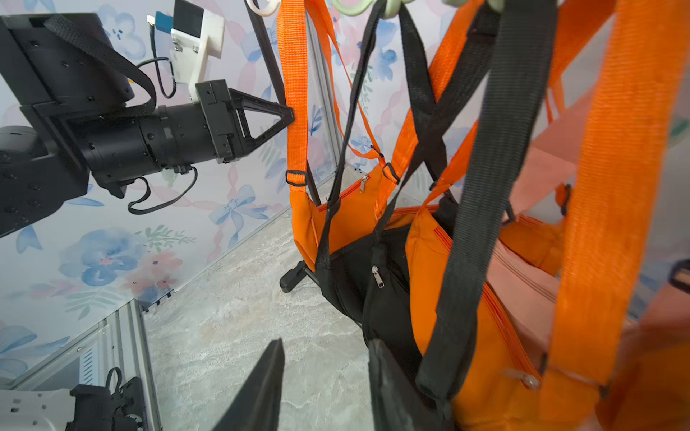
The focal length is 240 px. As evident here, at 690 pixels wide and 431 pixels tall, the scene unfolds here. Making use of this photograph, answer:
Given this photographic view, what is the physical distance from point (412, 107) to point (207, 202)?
592 millimetres

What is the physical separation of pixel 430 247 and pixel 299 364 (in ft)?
1.039

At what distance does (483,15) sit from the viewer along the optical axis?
0.455 feet

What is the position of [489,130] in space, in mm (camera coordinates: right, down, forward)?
(89, -45, 135)

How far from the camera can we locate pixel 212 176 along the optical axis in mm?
629

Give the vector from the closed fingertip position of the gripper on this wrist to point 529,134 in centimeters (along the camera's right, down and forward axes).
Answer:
(10.6, -9.1, 3.3)

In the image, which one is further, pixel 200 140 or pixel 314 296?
pixel 314 296

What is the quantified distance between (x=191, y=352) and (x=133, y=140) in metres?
0.466

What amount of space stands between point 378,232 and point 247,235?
552 mm

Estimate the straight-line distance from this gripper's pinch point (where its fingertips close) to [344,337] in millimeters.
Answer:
417

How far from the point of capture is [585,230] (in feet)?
0.409

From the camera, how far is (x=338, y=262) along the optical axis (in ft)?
1.347

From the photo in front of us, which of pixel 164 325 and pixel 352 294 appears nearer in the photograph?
pixel 352 294

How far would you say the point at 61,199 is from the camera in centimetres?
20.1

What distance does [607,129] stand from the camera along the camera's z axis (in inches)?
4.36

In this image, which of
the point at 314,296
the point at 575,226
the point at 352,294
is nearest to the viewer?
the point at 575,226

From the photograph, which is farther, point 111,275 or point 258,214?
point 258,214

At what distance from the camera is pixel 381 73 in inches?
21.98

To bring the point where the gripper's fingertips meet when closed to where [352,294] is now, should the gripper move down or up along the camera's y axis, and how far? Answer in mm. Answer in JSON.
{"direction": "down", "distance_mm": 76}

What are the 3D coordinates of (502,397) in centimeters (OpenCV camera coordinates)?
(16.9, 16.5, 23.4)

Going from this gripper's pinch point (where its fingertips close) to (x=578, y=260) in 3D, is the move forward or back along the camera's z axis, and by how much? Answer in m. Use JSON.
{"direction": "forward", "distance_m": 0.034}

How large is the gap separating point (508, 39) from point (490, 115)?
33mm

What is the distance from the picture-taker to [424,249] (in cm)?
37.7

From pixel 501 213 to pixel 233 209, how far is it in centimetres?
68.7

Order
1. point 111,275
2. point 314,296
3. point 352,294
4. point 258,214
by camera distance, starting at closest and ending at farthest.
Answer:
point 352,294, point 314,296, point 111,275, point 258,214

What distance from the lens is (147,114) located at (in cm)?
22.8

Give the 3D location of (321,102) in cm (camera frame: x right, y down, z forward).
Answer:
(-2.7, -32.4, 73.8)
